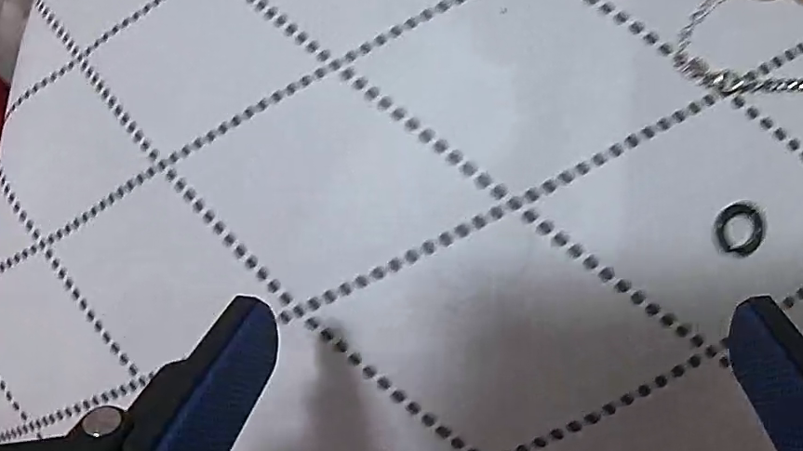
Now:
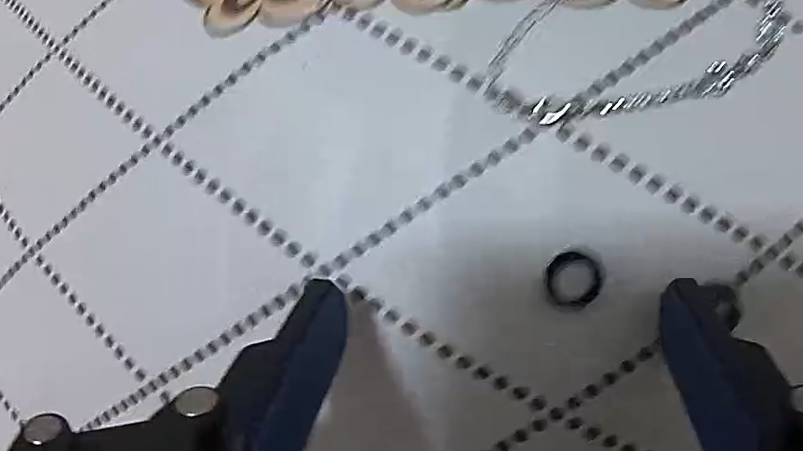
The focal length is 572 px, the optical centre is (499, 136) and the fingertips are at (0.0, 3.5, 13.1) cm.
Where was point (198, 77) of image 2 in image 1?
[385, 9]
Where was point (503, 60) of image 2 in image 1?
[689, 33]
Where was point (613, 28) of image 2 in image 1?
[778, 19]
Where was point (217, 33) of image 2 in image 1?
out of view
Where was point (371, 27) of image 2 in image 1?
out of view
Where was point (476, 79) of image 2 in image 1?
[666, 46]
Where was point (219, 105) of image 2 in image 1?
[410, 37]
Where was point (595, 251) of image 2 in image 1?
[759, 207]
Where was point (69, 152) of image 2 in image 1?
[222, 68]
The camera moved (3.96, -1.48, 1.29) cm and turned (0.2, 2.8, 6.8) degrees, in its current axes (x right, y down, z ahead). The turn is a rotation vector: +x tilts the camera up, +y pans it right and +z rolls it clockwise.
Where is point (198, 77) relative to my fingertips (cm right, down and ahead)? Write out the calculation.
Same point in image 1: (385, 9)
Lens distortion: too large to triangulate
Estimated depth: about 14.1 cm
Right of the camera: about -8.3 cm
Down from the camera: about -1.6 cm
Offset = (right, down, depth) - fingertips = (-8.3, -1.6, 14.1) - (0.0, 3.5, 13.1) = (-8.3, -5.1, 1.0) cm
If I closed now, would that point be between the fingertips? no
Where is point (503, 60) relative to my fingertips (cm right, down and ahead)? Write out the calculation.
Same point in image 1: (689, 33)
Lens distortion: small
Without the rotation = (689, 33) rotated by (-0.2, -2.8, -6.8) degrees = (645, 17)
Parallax in x = 645 - 503 = 142 px
Pixels from centre = 645 - 499 = 146 px
Depth = (focal length * move right - pixels from centre * move ahead) / parallax = (572 * 3.96 - 146 * 1.29) / 142 = (2265.12 - 188.34) / 142 = 2076.78 / 142 = 14.6 cm
Right of the camera = (x - centre x) * depth / focal length = (503 - 499) * 14.6 / 572 = 0.1 cm
Down from the camera = (y - centre y) * depth / focal length = (60 - 136) * 14.6 / 572 = -1.9 cm
Offset = (right, down, depth) - fingertips = (0.1, -1.9, 14.6) - (0.0, 3.5, 13.1) = (0.1, -5.4, 1.5) cm
If I closed now, would that point be between the fingertips? no
